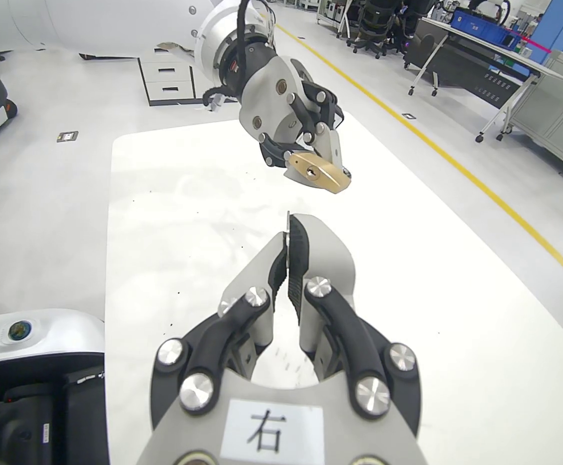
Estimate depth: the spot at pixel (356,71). 314.8 centimetres
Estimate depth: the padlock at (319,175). 19.1 centimetres
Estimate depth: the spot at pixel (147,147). 50.2 centimetres
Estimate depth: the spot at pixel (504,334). 31.3 centimetres
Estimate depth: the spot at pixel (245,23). 20.4 centimetres
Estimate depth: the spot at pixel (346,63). 331.6 centimetres
